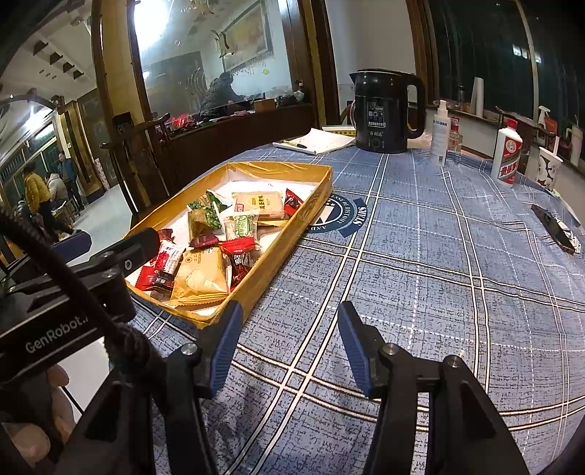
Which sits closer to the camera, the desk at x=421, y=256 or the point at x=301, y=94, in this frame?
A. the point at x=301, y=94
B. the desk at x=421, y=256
B

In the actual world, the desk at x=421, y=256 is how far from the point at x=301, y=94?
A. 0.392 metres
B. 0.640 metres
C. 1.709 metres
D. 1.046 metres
C

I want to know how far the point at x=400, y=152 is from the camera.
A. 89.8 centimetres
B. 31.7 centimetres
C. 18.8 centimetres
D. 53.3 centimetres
D

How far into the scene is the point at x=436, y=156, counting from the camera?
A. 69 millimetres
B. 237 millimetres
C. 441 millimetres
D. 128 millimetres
C

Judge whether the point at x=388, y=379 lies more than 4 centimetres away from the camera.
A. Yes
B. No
A

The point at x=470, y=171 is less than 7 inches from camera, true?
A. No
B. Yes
A

